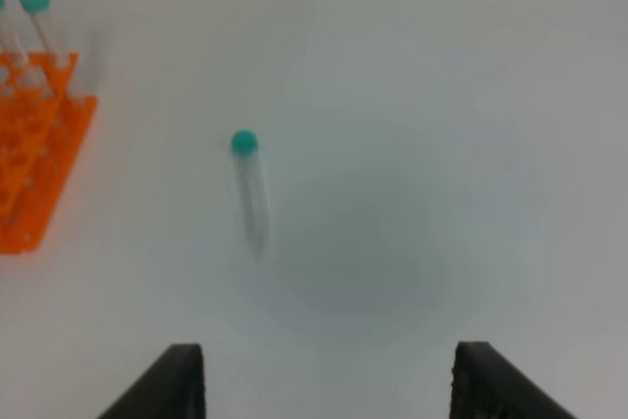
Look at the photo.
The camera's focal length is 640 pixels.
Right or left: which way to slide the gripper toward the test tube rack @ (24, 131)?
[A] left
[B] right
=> A
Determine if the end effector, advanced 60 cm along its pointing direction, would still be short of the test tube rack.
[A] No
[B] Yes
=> A
